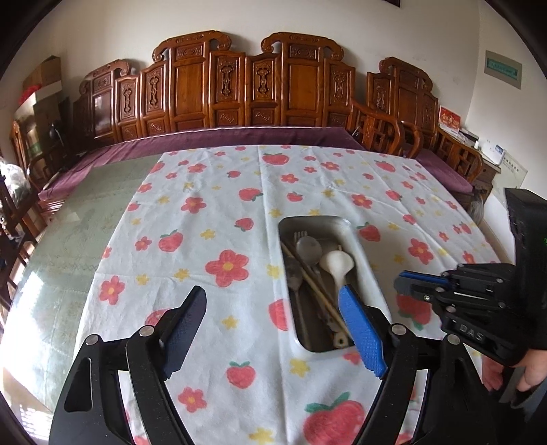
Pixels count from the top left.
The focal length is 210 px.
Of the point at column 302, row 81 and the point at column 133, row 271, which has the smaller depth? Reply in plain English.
Out of the point at column 302, row 81 and the point at column 133, row 271, closest to the camera is the point at column 133, row 271.
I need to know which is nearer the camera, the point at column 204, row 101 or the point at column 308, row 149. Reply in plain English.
Measured from the camera, the closer of the point at column 204, row 101 and the point at column 308, row 149 is the point at column 308, row 149.
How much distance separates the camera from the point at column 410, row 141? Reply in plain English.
The point at column 410, row 141 has a depth from the camera of 33.7 in.
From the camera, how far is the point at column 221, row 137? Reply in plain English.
The camera is separated from the point at column 221, row 137 by 39.2 in.
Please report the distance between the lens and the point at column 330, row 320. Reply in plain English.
From where the picture was taken, the point at column 330, row 320 is about 9.7 in away.
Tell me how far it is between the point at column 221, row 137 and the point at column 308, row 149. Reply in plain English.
The distance of the point at column 221, row 137 from the point at column 308, row 149 is about 22.2 in.
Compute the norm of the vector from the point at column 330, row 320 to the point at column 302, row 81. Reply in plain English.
The point at column 330, row 320 and the point at column 302, row 81 sit about 51.5 in from each other.
